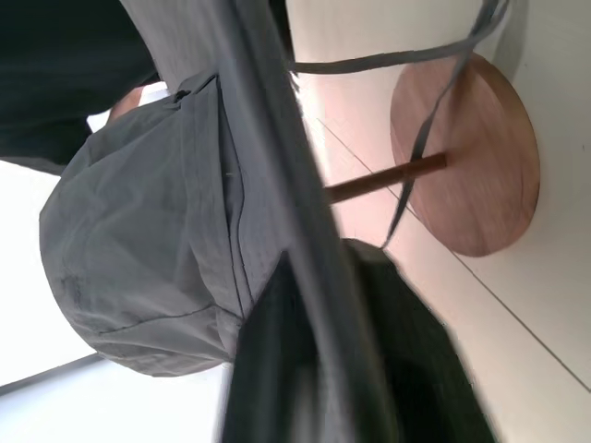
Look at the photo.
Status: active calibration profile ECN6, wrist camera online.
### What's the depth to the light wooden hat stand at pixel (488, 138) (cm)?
20.1

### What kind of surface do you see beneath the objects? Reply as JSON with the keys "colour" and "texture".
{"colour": "off-white", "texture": "smooth"}

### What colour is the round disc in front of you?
The round disc is brown.

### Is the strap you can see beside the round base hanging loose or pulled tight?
Hanging loose

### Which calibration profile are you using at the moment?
I am using calibration profile ECN6.

